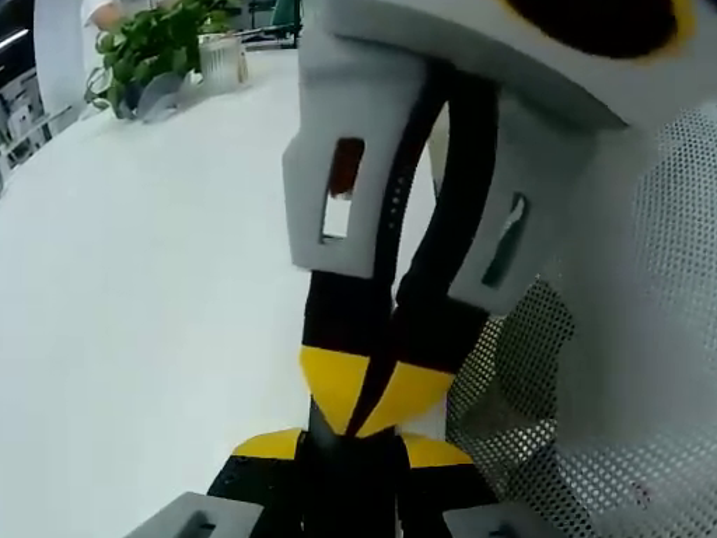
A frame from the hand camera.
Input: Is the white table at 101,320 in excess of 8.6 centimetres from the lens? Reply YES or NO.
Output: YES
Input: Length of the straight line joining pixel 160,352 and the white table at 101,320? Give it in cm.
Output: 6.3 centimetres
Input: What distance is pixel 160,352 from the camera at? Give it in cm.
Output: 13.5 centimetres
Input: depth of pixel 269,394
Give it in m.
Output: 0.130 metres
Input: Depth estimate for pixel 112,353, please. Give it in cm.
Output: 12.8 centimetres
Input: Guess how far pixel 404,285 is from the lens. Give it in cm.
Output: 8.3 centimetres
